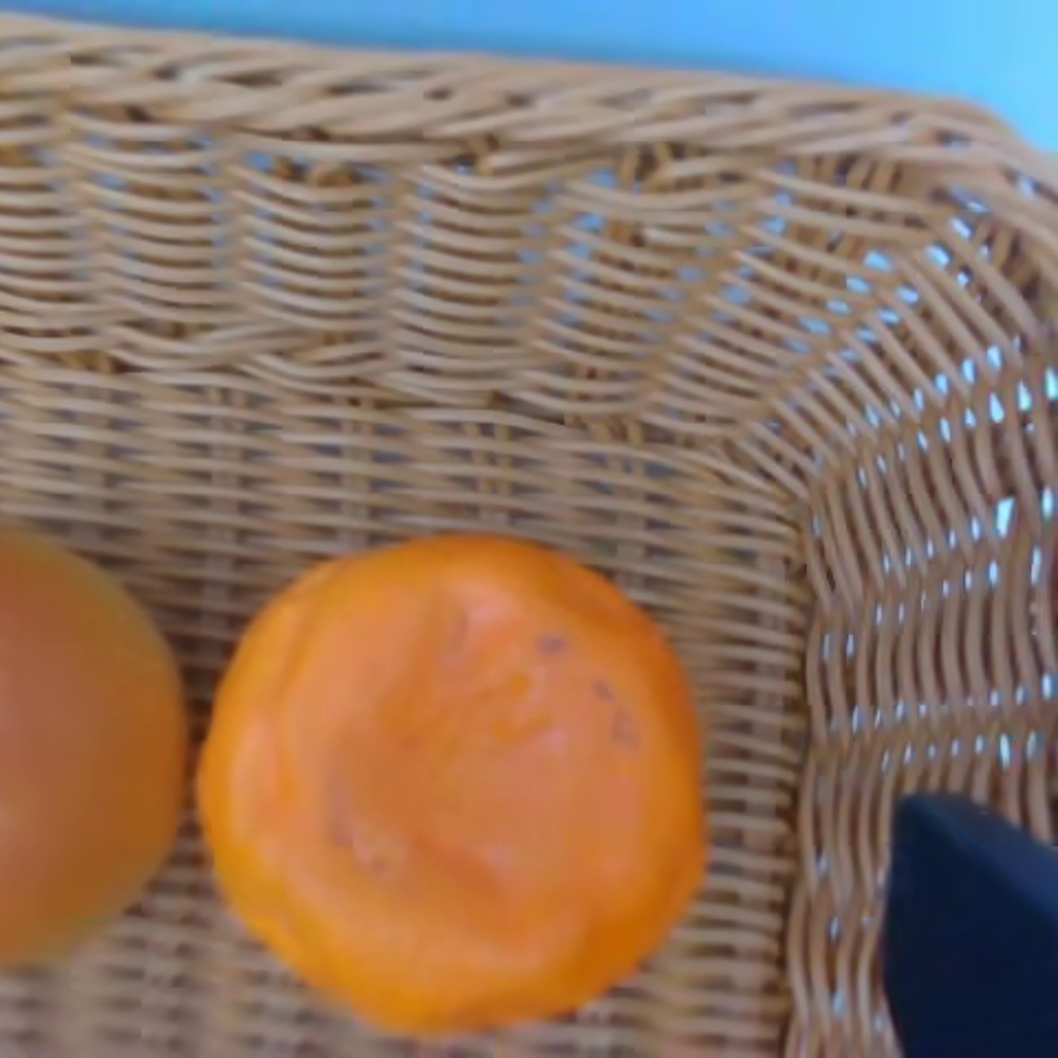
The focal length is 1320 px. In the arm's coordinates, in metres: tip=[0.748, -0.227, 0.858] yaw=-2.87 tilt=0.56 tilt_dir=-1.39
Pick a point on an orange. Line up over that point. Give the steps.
Orange: pixel (452, 772)
Going straight down, the gripper lands at: (352, 837)
Error right in the picture ≈ 0.014 m
Error up in the picture ≈ 0.009 m
Picture right, in the arm's axes = (cos(yaw), sin(yaw)) = (cos(-2.87), sin(-2.87)) = (-0.963, -0.268)
Picture up, in the arm's axes = (-sin(yaw), cos(yaw)) = (0.268, -0.963)
Move = error right * picture right + error up * picture up = 0.014 * (-0.963, -0.268) + 0.009 * (0.268, -0.963) = (-0.011, -0.012) m
Target = tip + move = (0.748, -0.227) + (-0.011, -0.012) = (0.737, -0.239) m
Distance to move = sqrt((-0.011)^2 + (-0.012)^2) = 0.016 m
Lined up to begin with (within 0.02 m)? 0.016 < 0.02, so yes
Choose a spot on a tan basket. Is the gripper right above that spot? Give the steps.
Tan basket: pixel (311, 265)
Going straight down, the gripper lands at: (352, 837)
Error right in the picture ≈ -0.006 m
Error up in the picture ≈ 0.095 m
Picture right, in the arm's axes = (cos(yaw), sin(yaw)) = (cos(-2.87), sin(-2.87)) = (-0.963, -0.268)
Picture up, in the arm's axes = (-sin(yaw), cos(yaw)) = (0.268, -0.963)
Move = error right * picture right + error up * picture up = -0.006 * (-0.963, -0.268) + 0.095 * (0.268, -0.963) = (0.031, -0.090) m
Target = tip + move = (0.748, -0.227) + (0.031, -0.090) = (0.779, -0.317) m
Distance to move = sqrt(0.031^2 + (-0.090)^2) = 0.095 m
Lined up (within 0.02 m)? 0.095 >= 0.02, so no
